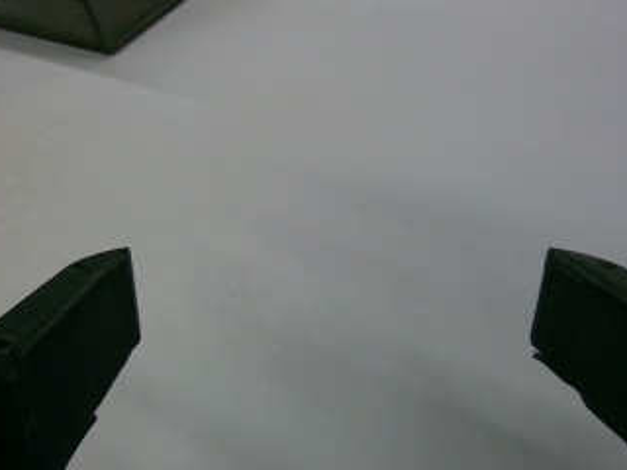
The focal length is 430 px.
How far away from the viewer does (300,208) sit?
0.546 feet

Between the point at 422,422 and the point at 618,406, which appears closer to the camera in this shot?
the point at 618,406

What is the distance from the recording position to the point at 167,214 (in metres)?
0.167

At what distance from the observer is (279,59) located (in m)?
0.231

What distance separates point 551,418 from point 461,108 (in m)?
0.136

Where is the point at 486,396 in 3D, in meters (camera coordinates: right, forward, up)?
(0.049, 0.122, -0.045)

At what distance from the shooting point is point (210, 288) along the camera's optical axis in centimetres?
14.6

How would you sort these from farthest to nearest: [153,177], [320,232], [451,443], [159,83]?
[159,83]
[153,177]
[320,232]
[451,443]

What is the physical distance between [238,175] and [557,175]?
12.9cm

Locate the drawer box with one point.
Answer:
(77,18)

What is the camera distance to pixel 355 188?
172 mm

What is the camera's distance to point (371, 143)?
187 mm

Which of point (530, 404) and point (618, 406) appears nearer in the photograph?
point (618, 406)

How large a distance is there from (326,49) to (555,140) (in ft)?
0.410

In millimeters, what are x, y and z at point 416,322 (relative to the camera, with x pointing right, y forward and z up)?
(32, 136, -28)

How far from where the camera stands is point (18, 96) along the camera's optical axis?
222 millimetres

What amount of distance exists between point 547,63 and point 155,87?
20.1 cm

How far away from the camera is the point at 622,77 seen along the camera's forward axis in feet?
0.684
